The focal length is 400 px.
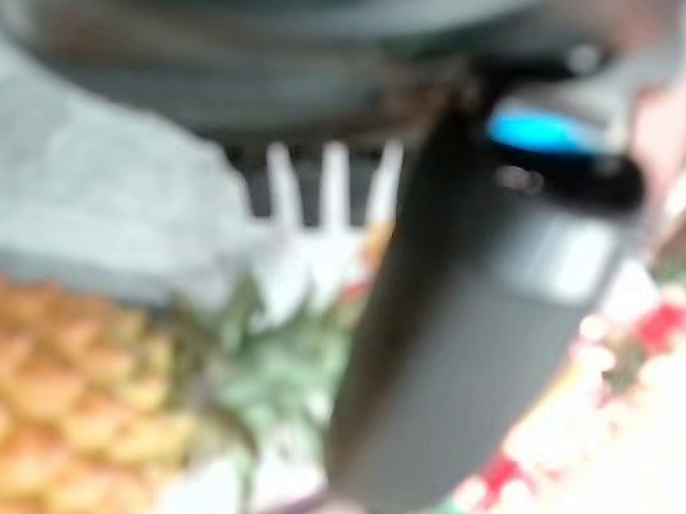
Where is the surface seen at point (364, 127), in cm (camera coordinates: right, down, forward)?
(0.5, -2.7, 8.5)

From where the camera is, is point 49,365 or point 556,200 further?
point 49,365

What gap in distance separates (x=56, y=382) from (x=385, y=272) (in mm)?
97

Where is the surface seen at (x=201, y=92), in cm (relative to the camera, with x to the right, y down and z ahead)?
(-2.5, -2.9, 7.1)

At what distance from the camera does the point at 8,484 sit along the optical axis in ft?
0.281

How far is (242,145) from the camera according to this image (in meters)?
0.101

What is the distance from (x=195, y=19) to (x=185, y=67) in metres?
0.013

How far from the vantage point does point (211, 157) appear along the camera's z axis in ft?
1.934

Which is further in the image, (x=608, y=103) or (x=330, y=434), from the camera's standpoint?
(x=330, y=434)

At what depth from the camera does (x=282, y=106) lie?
0.246 ft

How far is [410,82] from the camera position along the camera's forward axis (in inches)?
2.59

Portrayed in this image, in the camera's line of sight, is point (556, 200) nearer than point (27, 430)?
Yes

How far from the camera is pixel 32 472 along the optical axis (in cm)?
9.0

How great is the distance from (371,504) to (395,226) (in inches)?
2.52

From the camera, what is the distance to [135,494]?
0.361ft

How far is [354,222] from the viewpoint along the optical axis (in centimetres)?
15.0

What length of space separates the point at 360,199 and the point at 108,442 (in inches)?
4.21
